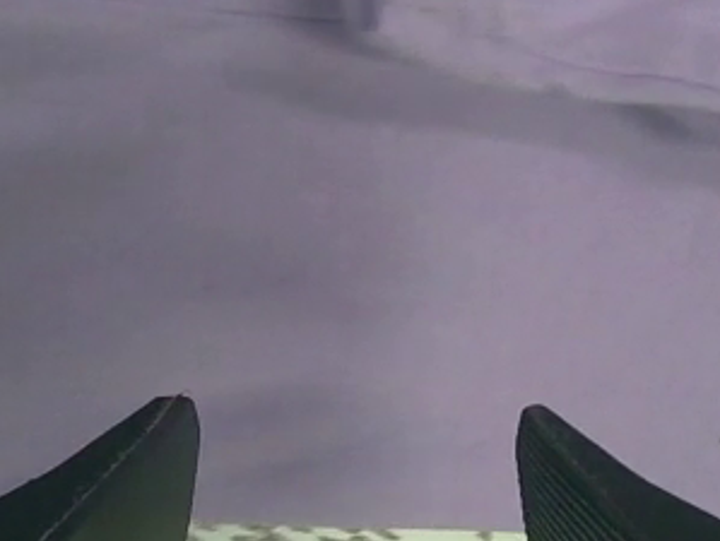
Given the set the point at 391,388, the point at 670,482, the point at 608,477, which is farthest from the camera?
the point at 670,482

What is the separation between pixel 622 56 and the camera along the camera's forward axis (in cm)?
16.0

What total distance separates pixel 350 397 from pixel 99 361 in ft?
0.17

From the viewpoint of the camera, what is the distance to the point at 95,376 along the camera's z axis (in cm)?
17.9

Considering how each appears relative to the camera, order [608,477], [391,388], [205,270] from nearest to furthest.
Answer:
[608,477], [205,270], [391,388]

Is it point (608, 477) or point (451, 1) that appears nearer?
point (608, 477)

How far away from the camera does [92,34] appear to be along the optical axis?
154 mm

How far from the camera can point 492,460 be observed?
0.685ft

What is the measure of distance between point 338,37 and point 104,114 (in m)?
0.04

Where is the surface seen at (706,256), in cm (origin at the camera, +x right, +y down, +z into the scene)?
(7.3, -0.3, 19.8)

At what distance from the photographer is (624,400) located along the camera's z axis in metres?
0.21

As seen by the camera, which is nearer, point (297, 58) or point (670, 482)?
point (297, 58)

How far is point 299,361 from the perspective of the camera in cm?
18.8

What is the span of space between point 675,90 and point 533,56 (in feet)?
0.09

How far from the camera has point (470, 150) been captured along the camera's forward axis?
177mm

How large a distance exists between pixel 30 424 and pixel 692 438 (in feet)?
0.48

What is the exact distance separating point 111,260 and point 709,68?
0.363 feet

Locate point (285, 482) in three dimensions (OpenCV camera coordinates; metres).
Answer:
(-0.016, 0.045, 0.200)

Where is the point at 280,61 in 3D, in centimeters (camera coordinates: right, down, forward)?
(-1.4, -3.6, 16.2)

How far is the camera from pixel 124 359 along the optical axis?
0.18 metres

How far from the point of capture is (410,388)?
7.73 inches

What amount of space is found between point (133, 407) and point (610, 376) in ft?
0.33

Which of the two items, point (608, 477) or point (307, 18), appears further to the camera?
point (307, 18)
